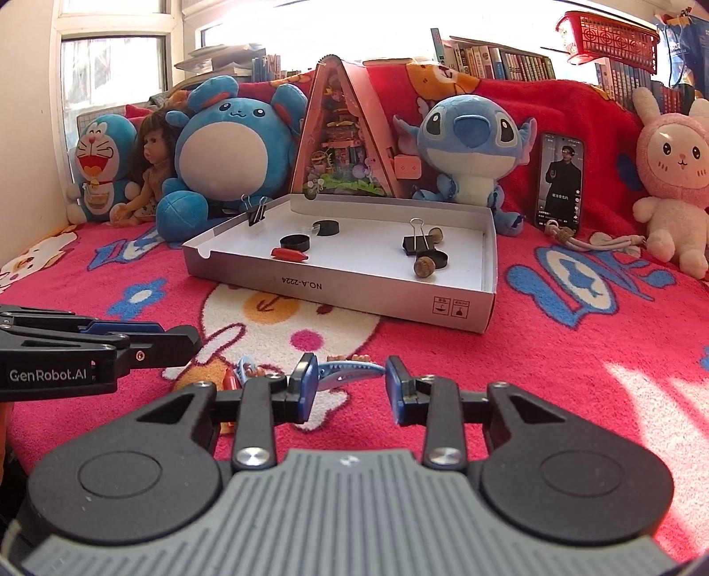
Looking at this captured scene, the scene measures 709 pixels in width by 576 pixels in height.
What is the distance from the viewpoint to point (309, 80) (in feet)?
1.676

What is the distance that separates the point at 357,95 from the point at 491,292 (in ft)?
1.078

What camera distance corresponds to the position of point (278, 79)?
53.3cm

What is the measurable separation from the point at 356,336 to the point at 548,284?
0.203m

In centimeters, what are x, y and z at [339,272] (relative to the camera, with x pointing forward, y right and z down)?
(25.5, -0.9, -0.8)

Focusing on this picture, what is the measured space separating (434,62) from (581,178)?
31.2 cm

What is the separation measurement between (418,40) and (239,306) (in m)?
0.639

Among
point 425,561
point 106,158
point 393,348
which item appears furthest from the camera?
point 106,158

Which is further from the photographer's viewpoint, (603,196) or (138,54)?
(138,54)

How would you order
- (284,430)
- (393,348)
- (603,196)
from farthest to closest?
(603,196) > (393,348) > (284,430)

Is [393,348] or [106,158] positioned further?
[106,158]

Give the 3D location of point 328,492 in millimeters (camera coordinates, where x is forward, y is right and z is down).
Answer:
(47, -4, 35)

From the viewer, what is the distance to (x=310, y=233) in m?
0.422

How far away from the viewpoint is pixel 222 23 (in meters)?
0.701

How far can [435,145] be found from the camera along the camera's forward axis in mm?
408

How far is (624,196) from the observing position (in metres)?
0.398

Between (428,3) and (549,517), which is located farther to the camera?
(428,3)

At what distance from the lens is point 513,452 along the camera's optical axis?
5.3 cm

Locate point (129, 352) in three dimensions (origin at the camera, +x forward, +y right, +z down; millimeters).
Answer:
(116, -94, 29)

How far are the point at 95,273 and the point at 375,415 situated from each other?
0.413m

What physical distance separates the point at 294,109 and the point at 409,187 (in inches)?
8.52

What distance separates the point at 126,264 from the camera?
0.366 metres

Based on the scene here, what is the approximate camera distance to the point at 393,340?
236 millimetres
